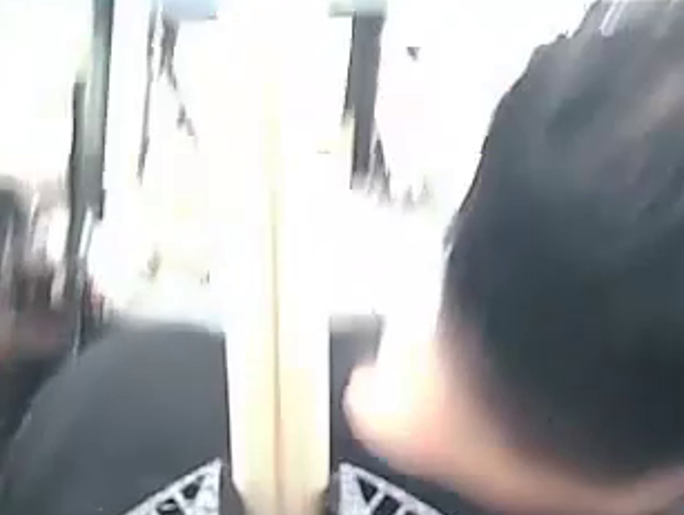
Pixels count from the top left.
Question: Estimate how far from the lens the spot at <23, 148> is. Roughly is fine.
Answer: 115 in

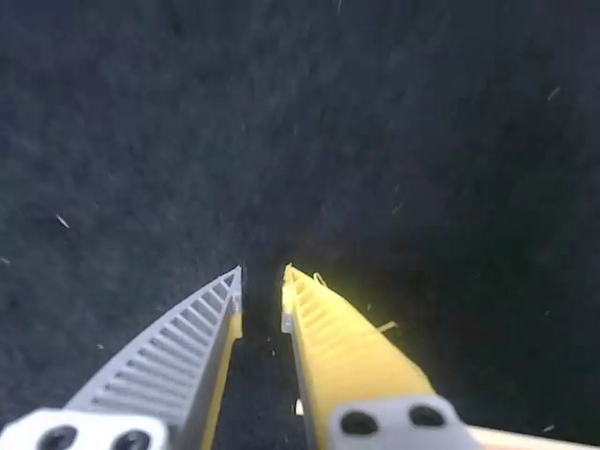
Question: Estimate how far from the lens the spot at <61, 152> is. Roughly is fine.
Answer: 6 in

